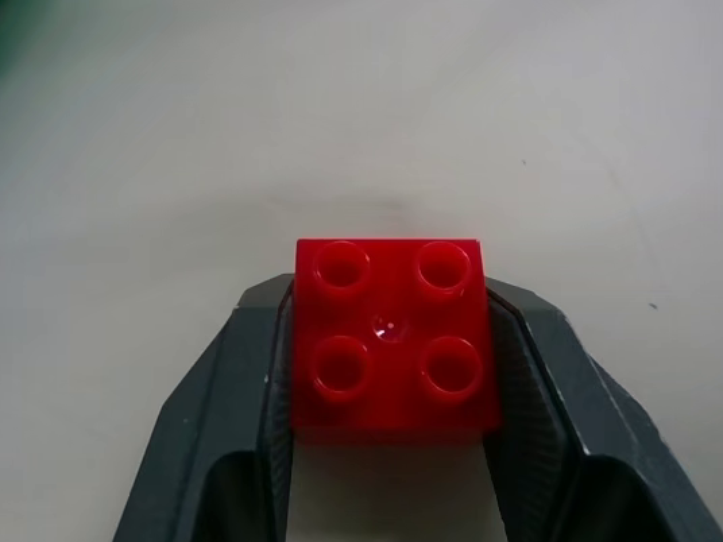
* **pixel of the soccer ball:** not in view
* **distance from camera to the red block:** 8.4 cm
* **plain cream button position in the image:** not in frame
